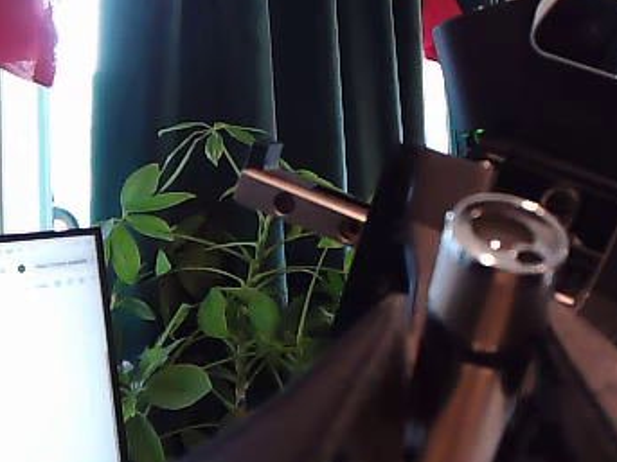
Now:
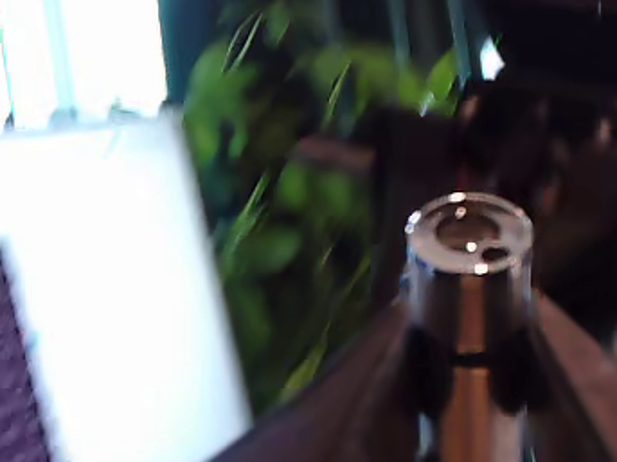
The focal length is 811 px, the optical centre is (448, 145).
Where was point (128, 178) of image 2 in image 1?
[37, 299]
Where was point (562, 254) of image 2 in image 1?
moved
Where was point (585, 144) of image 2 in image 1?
moved
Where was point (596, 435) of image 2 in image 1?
on the gripper
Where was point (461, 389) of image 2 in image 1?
moved
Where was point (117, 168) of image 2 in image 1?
[26, 287]
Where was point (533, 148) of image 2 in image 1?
moved
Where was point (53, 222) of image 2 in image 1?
out of view
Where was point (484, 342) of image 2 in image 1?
moved
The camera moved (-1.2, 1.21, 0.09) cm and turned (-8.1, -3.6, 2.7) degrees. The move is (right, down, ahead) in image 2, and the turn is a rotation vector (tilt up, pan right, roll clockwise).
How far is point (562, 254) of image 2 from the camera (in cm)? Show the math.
Match in image 1: it moved, so can't triangulate
Depth ≈ 22.4 cm
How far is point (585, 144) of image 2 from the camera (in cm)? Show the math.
Match in image 1: it moved, so can't triangulate
Depth ≈ 25.1 cm
